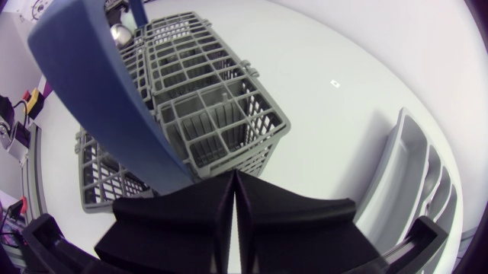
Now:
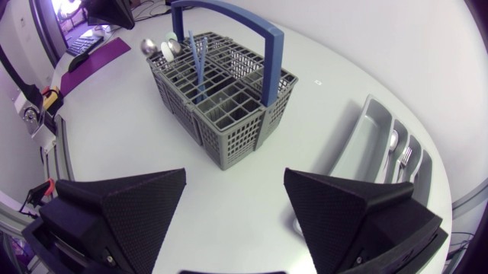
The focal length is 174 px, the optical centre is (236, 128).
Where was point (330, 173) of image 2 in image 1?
hidden
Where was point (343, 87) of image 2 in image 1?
[368, 92]
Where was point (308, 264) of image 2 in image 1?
out of view
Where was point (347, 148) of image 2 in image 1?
[371, 202]
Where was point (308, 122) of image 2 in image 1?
[319, 147]
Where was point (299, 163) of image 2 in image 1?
hidden
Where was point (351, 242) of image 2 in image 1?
on the gripper
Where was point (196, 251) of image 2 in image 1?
out of view
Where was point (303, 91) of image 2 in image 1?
[316, 97]
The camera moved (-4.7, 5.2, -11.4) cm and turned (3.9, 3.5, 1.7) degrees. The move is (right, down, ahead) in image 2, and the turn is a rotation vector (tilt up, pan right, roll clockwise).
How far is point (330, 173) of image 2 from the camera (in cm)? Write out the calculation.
Match in image 1: hidden, so can't triangulate
Estimated depth ~ 23.3 cm
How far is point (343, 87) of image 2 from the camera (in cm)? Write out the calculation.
Match in image 1: (368, 92)
Lens distortion: too large to triangulate
Estimated depth ~ 42.1 cm
